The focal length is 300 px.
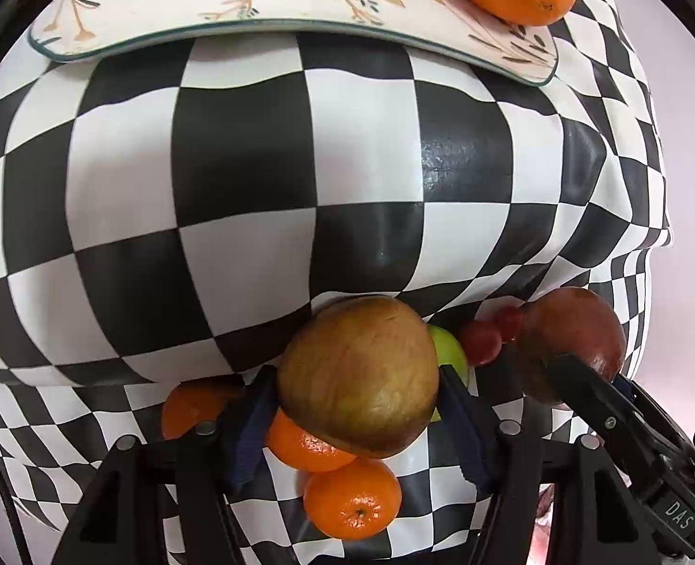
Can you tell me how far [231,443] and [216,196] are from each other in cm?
6.7

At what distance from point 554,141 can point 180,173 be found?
0.15 m

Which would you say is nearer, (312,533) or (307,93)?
(307,93)

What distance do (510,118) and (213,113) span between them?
0.362 ft

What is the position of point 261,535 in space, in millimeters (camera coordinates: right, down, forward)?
(-66, 187, 151)

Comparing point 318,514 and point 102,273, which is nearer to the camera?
point 102,273

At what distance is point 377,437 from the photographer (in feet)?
0.28

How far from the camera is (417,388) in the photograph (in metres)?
0.09

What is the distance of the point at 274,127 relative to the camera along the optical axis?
0.236 ft

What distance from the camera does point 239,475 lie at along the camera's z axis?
6.0cm

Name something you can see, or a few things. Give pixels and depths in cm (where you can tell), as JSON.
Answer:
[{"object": "pomegranate", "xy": [568, 344]}, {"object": "lime", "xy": [449, 353]}, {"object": "brownish-green apple", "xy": [358, 373], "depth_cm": 8.5}, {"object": "desk", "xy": [257, 181], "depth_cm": 7.6}]

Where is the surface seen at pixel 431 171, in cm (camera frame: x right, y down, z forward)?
(2.7, -3.7, 8.9)

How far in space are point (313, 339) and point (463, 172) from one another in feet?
0.26

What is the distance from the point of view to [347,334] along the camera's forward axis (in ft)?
0.30

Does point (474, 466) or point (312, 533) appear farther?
point (312, 533)

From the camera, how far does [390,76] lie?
0.08 meters

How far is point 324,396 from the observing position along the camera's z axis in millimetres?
86

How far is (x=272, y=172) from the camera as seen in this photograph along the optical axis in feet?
0.25
